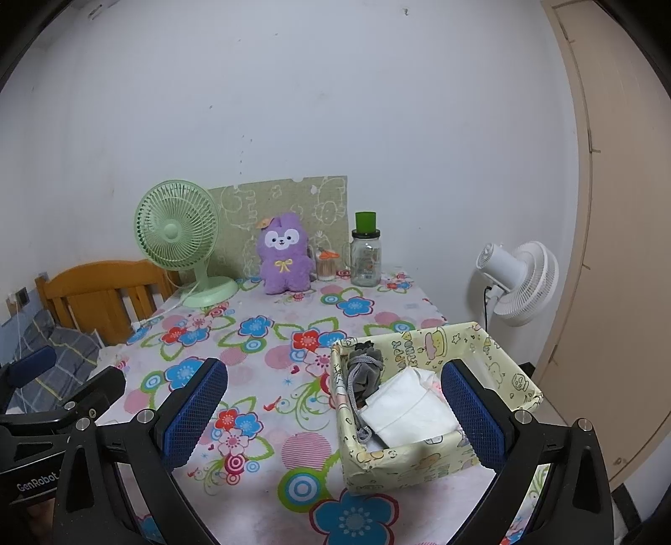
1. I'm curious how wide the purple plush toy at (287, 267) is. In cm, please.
12.5 centimetres.
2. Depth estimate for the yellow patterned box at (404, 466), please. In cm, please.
15.5 centimetres.
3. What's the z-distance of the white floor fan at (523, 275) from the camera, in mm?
636 millimetres.
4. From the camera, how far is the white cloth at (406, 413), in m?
0.214 metres.
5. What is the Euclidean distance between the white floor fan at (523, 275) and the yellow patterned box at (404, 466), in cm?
73.4 centimetres.
